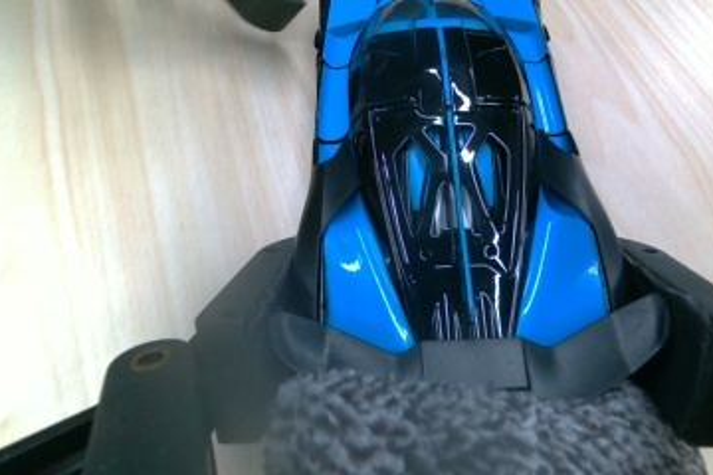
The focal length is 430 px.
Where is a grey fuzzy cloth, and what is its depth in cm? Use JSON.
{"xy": [359, 422], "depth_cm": 5.7}
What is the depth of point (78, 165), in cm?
12.7
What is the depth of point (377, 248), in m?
0.079
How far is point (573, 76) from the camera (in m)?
0.151
